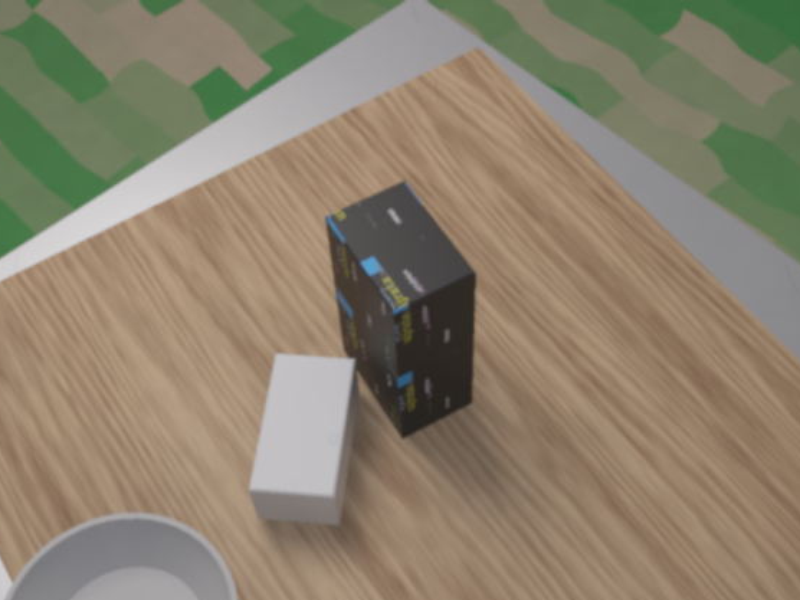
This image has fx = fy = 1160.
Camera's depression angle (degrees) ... 54
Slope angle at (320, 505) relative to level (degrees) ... 90
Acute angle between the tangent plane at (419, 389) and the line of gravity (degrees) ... 0
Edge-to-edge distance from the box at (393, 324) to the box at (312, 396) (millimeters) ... 4
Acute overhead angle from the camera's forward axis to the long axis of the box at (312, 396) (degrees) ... 9
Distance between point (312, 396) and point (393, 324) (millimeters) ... 71
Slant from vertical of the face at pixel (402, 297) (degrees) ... 89
